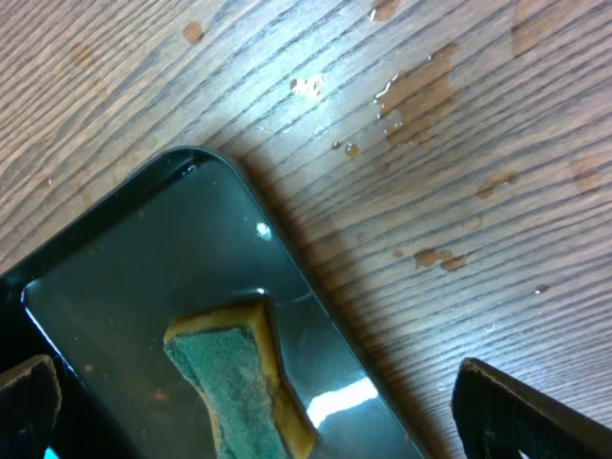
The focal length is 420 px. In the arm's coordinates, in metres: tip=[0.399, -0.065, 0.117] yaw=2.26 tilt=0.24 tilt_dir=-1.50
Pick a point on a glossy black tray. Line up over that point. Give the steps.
Glossy black tray: at (106, 256)
Going straight down, the gripper lands at: (302, 227)
Gap right in the image: about -0.111 m
Gap up in the image: about -0.024 m
Image right, in the arm's axes = (cos(yaw), sin(yaw)) = (cos(2.26), sin(2.26)) = (-0.636, 0.772)
Image up, in the arm's axes = (-sin(yaw), cos(yaw)) = (-0.772, -0.636)
Move = gap right * image right + gap up * image up = -0.111 * (-0.636, 0.772) + (-0.024) * (-0.772, -0.636) = (0.089, -0.070) m
Target = tip + move = (0.399, -0.065) + (0.089, -0.070) = (0.488, -0.135) m
Length of the move = sqrt(0.089^2 + (-0.070)^2) = 0.113 m
Lined up before moving (within 0.02 m)? 0.113 >= 0.02, so no
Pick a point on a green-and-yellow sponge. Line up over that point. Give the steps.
Green-and-yellow sponge: at (233, 371)
Going straight down, the gripper lands at: (302, 227)
Gap right in the image: about -0.030 m
Gap up in the image: about -0.071 m
Image right, in the arm's axes = (cos(yaw), sin(yaw)) = (cos(2.26), sin(2.26)) = (-0.636, 0.772)
Image up, in the arm's axes = (-sin(yaw), cos(yaw)) = (-0.772, -0.636)
Move = gap right * image right + gap up * image up = -0.030 * (-0.636, 0.772) + (-0.071) * (-0.772, -0.636) = (0.074, 0.022) m
Target = tip + move = (0.399, -0.065) + (0.074, 0.022) = (0.473, -0.043) m
Length of the move = sqrt(0.074^2 + 0.022^2) = 0.077 m
Lined up before moving (within 0.02 m)? 0.077 >= 0.02, so no
